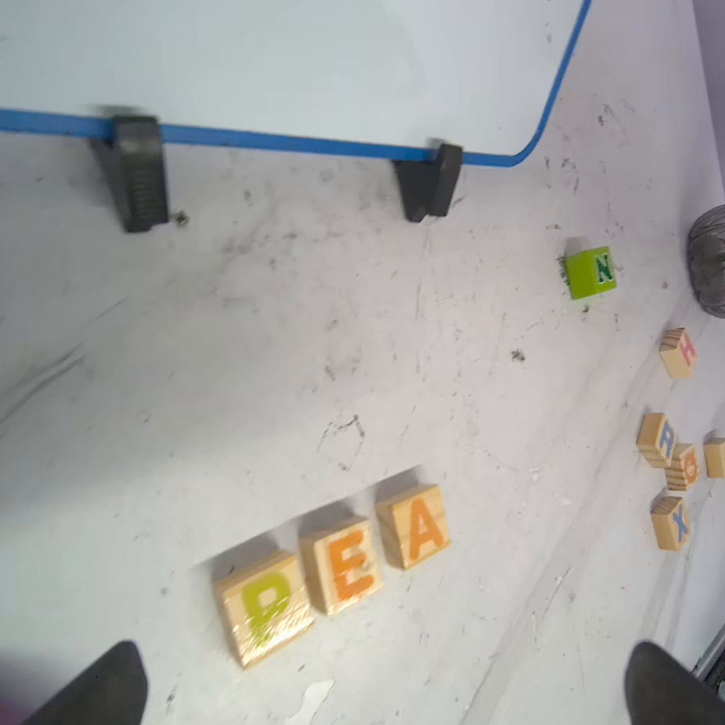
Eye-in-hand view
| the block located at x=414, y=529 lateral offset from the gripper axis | Right by 1.0 centimeters. |
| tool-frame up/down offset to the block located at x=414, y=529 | Down by 6.4 centimeters. |
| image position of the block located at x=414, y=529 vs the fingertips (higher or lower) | Higher. |
